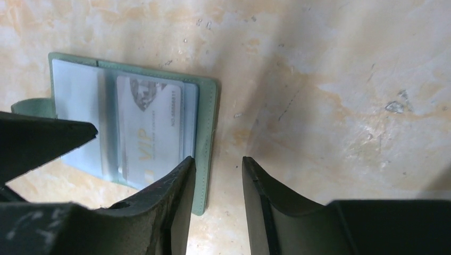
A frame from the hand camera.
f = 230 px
the small sage-green card holder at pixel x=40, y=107 depth along approach from the fingertips - 70 millimetres
the pale silvery credit card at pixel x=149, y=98 lateral displacement from the jaws - 49 millimetres to the left
range to the pale silvery credit card - 161 millimetres
